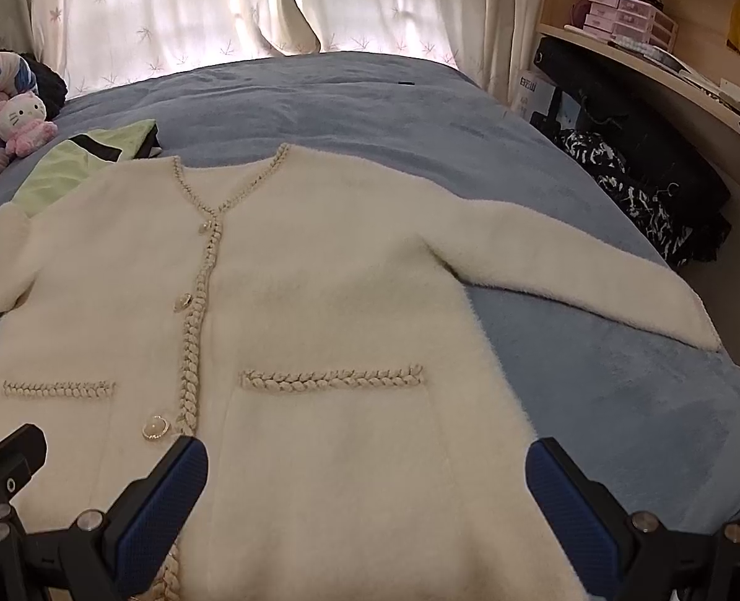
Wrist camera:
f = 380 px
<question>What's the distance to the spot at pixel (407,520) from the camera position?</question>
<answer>The camera depth at the spot at pixel (407,520) is 18.9 cm.</answer>
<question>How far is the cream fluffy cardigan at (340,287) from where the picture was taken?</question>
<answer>Looking through the camera, the cream fluffy cardigan at (340,287) is about 33.8 cm away.</answer>
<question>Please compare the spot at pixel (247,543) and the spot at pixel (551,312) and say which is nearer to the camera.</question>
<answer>Comparing how far the spot at pixel (247,543) and the spot at pixel (551,312) are from the camera, the nearer is the spot at pixel (247,543).</answer>
